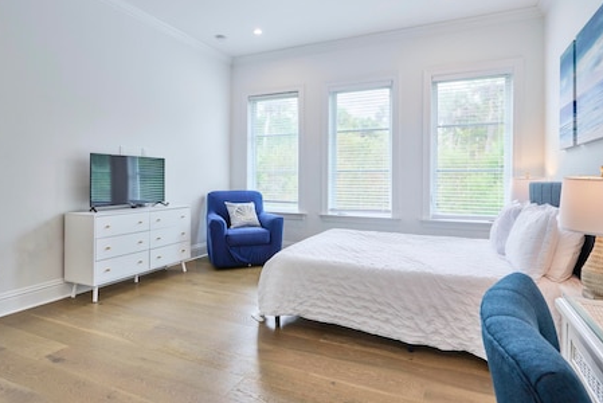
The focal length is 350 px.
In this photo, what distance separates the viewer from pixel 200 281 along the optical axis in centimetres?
394

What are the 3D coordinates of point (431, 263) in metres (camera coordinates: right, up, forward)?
(0.91, -0.42, 2.49)

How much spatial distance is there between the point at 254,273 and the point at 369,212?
5.59 ft

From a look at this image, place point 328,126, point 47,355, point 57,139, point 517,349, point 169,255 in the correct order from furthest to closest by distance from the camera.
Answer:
point 328,126 > point 169,255 > point 57,139 > point 47,355 > point 517,349

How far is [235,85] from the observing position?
18.1 feet

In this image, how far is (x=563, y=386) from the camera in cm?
48

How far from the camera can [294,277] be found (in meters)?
2.69

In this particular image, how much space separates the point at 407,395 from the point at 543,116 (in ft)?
11.1

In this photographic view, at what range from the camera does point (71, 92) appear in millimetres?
3399

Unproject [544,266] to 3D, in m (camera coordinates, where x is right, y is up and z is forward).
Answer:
(1.44, -0.38, 2.11)

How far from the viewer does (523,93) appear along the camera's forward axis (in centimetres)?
384

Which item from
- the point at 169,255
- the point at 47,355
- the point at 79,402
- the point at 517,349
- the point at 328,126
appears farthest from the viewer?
the point at 328,126

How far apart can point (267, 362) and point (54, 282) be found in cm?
236

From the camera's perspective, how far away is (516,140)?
3915 mm

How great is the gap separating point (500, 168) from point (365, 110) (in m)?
1.79

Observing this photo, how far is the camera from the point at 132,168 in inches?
151

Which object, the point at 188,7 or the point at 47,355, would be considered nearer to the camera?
the point at 47,355

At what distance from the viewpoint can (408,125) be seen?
440 centimetres

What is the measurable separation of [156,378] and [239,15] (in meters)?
3.69

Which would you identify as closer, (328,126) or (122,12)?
(122,12)

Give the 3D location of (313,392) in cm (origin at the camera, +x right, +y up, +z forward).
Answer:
(7, -102, 200)

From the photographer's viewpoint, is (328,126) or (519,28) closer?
(519,28)

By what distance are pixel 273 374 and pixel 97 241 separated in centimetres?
213
